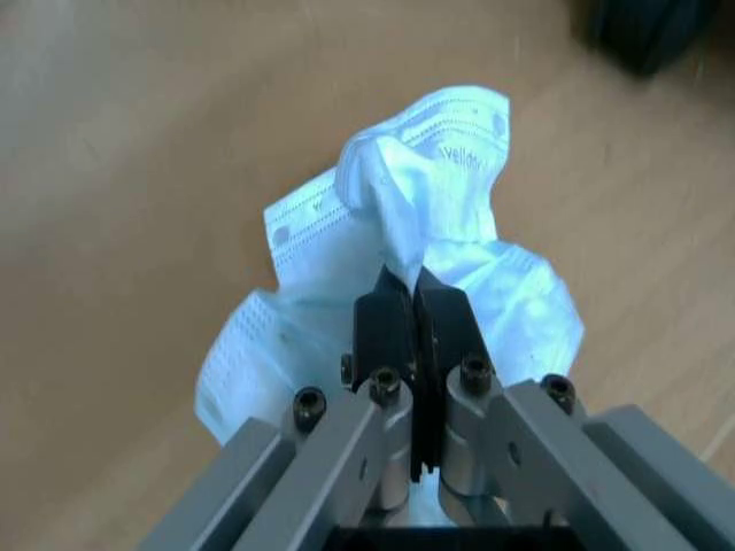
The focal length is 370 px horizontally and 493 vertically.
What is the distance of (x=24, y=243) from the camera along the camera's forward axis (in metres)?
0.22

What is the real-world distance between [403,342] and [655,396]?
0.13 meters

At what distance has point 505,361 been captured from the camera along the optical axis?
5.68 inches

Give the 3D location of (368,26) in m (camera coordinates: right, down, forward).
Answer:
(0.004, -0.126, 0.246)

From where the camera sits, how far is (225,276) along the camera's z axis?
0.20 meters

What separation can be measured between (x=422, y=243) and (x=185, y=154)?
16.2 cm

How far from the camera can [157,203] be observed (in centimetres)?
21.7

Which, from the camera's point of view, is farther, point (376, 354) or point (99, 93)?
point (99, 93)

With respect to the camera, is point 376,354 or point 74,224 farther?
point 74,224

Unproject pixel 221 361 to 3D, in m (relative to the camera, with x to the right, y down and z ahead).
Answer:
(-0.059, 0.026, 0.155)

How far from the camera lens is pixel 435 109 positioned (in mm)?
171

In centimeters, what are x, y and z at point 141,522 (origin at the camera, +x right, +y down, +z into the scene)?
(-9.7, 8.1, 16.2)

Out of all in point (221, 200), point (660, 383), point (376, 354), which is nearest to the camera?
point (376, 354)

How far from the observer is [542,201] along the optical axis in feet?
0.63

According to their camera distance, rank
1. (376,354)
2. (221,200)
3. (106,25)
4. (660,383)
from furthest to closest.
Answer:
(106,25), (221,200), (660,383), (376,354)

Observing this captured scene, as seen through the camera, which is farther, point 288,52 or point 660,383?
point 288,52

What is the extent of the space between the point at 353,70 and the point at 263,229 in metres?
0.10

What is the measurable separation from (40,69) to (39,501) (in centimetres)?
23.1

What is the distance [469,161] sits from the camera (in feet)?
0.55

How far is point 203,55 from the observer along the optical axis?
0.832 feet

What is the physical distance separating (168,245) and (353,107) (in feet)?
0.40

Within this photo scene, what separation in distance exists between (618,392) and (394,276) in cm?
10.9

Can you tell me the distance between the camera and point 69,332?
0.20m
